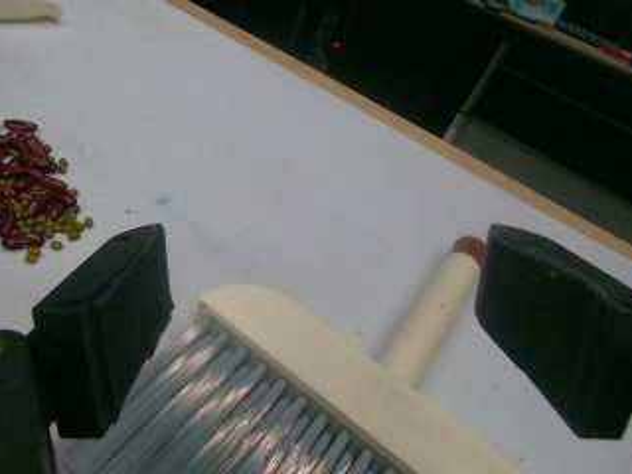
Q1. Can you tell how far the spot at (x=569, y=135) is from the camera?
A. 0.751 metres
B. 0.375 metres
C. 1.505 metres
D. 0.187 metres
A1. C

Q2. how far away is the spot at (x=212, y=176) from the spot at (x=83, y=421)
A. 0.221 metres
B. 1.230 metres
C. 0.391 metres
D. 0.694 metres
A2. A

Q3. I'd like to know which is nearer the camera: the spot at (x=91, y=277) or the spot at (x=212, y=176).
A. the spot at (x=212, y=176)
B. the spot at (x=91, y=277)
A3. B

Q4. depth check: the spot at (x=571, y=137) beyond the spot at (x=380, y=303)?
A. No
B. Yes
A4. B

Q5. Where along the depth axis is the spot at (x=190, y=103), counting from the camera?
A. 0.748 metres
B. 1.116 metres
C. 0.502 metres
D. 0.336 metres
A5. D

